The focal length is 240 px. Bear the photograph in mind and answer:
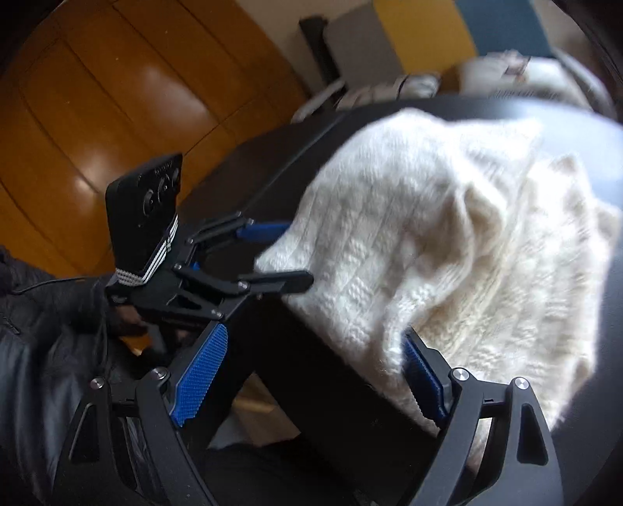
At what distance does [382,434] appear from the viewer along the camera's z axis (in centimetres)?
12.2

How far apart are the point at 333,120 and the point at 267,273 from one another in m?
0.537

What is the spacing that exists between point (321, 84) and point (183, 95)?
3.179 feet

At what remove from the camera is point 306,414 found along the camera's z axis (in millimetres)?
161

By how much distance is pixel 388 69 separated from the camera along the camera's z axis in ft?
2.706

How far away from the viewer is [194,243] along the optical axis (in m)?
0.196

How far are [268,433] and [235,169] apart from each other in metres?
1.068

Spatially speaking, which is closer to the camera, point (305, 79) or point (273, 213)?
point (273, 213)

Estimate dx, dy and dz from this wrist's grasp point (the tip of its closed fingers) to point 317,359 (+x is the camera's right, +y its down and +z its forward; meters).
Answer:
(0.007, 0.048, 0.060)

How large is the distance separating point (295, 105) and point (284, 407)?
182.5cm

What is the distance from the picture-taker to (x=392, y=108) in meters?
0.410

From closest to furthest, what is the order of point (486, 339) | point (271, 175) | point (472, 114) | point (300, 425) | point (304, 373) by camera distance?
1. point (486, 339)
2. point (300, 425)
3. point (304, 373)
4. point (472, 114)
5. point (271, 175)

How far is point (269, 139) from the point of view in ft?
2.608

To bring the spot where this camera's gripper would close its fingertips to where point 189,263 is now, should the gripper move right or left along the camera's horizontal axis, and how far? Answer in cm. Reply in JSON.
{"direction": "left", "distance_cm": 9.7}

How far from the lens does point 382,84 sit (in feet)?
2.607

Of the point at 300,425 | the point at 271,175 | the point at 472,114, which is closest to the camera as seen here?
the point at 300,425

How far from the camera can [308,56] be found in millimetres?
1231

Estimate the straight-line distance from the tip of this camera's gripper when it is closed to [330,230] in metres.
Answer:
0.070

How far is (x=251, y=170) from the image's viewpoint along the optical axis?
655 mm

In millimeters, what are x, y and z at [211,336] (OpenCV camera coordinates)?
(-42, 34, 96)

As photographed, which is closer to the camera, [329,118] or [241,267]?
[241,267]

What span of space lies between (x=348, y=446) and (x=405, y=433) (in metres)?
0.042

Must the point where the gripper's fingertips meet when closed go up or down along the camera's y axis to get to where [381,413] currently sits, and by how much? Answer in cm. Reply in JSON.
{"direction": "down", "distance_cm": 6.9}

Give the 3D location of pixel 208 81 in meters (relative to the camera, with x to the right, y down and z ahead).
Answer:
(-0.600, -1.084, 1.070)

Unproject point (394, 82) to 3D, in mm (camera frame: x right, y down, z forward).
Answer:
(362, -731, 744)

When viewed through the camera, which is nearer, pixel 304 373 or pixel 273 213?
pixel 304 373

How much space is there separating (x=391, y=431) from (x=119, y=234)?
217 mm
